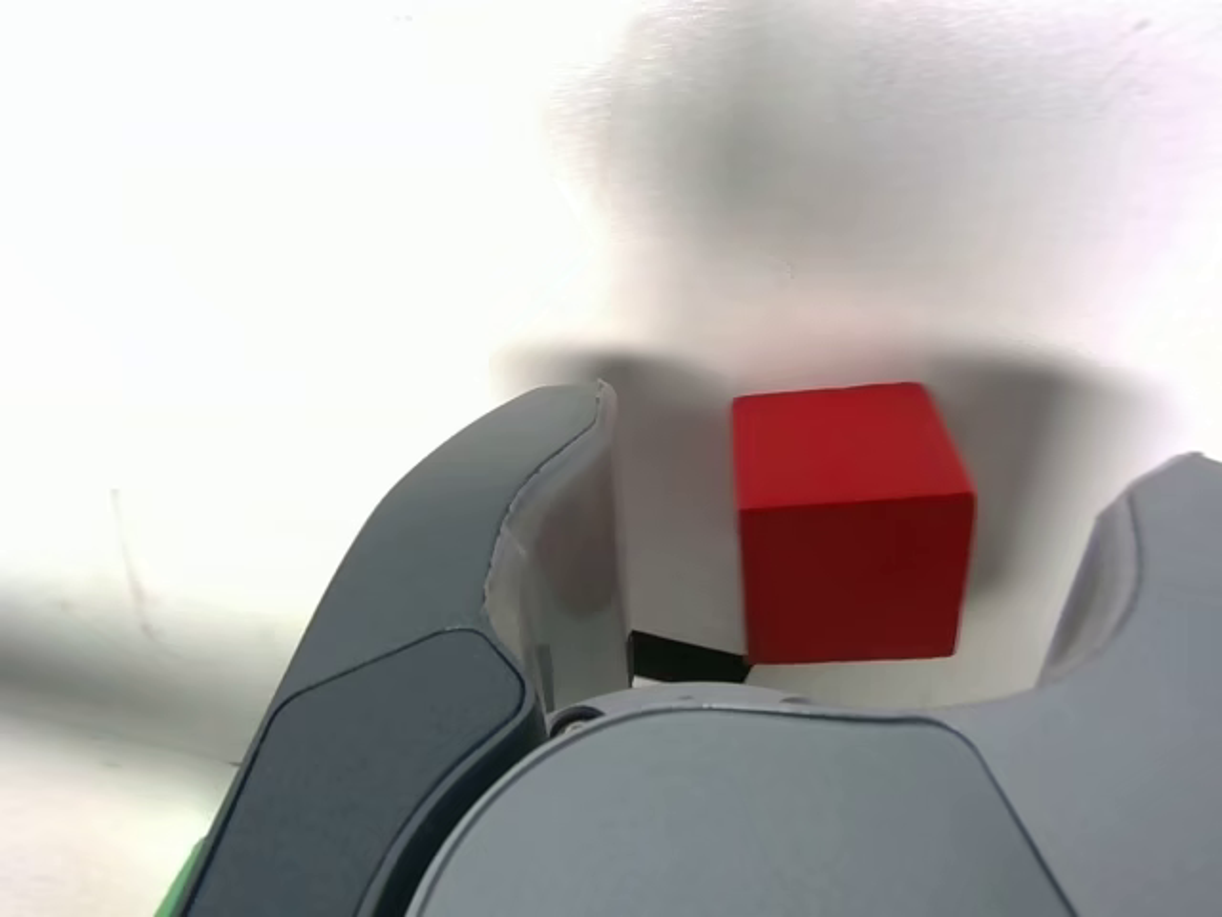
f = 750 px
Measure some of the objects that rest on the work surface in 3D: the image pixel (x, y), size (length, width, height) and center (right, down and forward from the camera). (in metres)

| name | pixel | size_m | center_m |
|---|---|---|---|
| red cube | [856, 507] | [0.037, 0.032, 0.047] | [0.043, 0.009, 0.143] |

